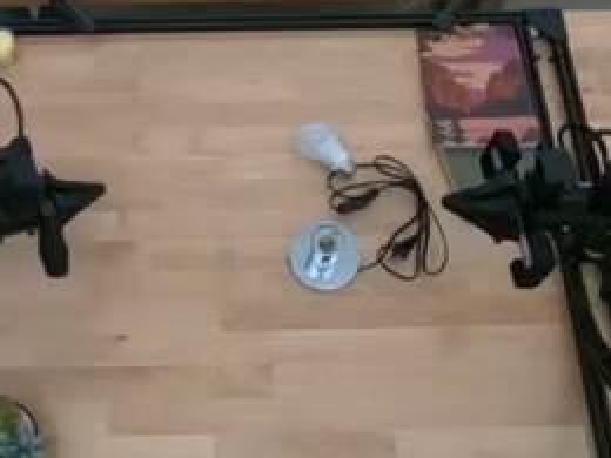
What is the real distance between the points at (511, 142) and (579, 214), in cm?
11.0
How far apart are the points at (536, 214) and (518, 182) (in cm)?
4.3
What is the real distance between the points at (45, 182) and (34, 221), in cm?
5.6
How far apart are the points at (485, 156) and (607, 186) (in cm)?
15.7
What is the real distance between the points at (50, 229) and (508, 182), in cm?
52.6
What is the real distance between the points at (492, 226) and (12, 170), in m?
0.549
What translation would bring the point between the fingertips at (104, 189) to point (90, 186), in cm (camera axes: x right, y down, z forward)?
-1.6, -0.4, -1.2
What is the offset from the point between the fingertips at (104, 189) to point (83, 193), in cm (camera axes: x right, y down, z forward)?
-2.2, 0.4, -2.3
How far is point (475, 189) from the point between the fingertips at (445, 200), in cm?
3.8
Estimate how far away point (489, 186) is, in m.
0.849
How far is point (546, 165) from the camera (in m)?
0.797
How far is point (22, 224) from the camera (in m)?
0.897
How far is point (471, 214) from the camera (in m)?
0.843
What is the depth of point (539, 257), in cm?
77.3
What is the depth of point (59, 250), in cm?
85.8
